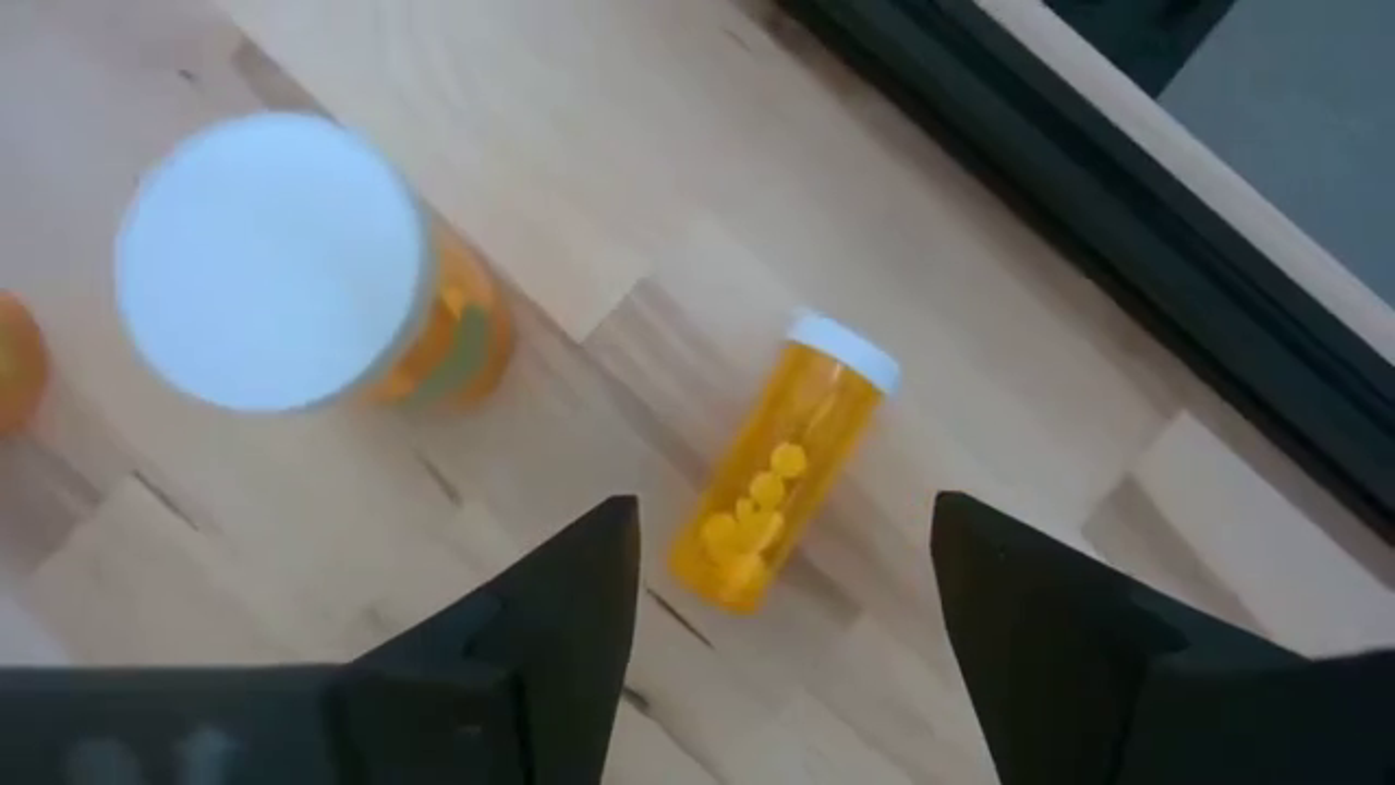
Operator: Quick check: width of the vial at pixel [835, 373]? In cm, please. Digits only.
Robot: 2.2
Operator: Does a 3 centimetres opening suffice to grasp the white cap at pixel [273, 240] across its width? Reply YES or NO.
Robot: NO
Operator: How far is the white cap at pixel [273, 240] from me, looking through this camera? In cm, please. Digits only.
Robot: 10.6
Operator: In the real world, how long is the vial at pixel [835, 373]? In cm, please. Digits only.
Robot: 6.7
Operator: How far is the vial at pixel [835, 373] from where the picture was taken? In cm, please. Digits only.
Robot: 15.5
Operator: I'd like to know the distance between the white cap at pixel [273, 240] and the vial at pixel [835, 373]. In cm, please. Digits only.
Robot: 10.7
